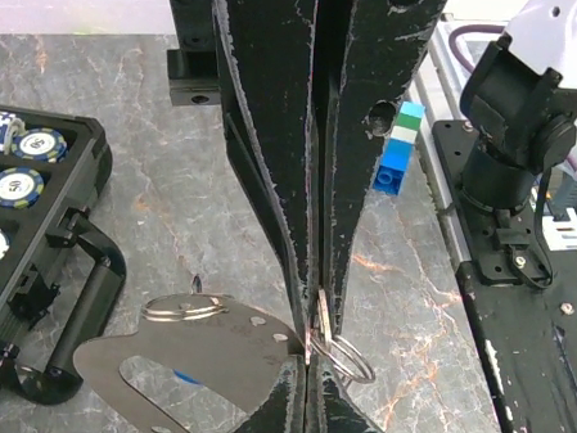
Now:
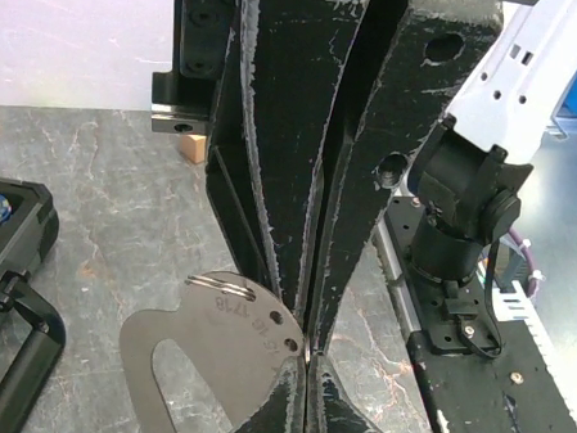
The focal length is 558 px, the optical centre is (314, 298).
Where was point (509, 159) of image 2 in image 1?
[564, 84]
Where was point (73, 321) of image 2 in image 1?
[132, 254]
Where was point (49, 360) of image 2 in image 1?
[113, 293]
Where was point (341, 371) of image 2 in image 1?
[390, 302]
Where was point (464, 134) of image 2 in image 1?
[518, 55]
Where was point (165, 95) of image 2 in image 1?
moved
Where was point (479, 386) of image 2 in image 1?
[529, 316]
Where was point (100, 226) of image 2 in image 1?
[151, 159]
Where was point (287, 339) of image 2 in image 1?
moved
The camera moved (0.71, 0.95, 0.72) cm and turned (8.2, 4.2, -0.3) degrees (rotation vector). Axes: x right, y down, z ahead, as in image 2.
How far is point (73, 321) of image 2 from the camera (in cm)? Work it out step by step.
Same point in image 1: (132, 254)
Lens distortion: small
With the camera's turn undone = (132, 254) rotated by (-8.2, -4.2, 0.3) degrees = (86, 333)
Parallax in x = 86 - 73 = 13 px
Pixels from centre = 86 - 314 = -228 px
Depth = (focal length × move right - pixels from centre × move ahead) / parallax = (558 × 0.71 - (-228) × 0.72) / 13 = (396.18 - (-164.16)) / 13 = 560.34 / 13 = 43.1 cm
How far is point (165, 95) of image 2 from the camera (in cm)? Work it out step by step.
Same point in image 1: it moved, so can't triangulate
Estimated depth ≈ 17.1 cm
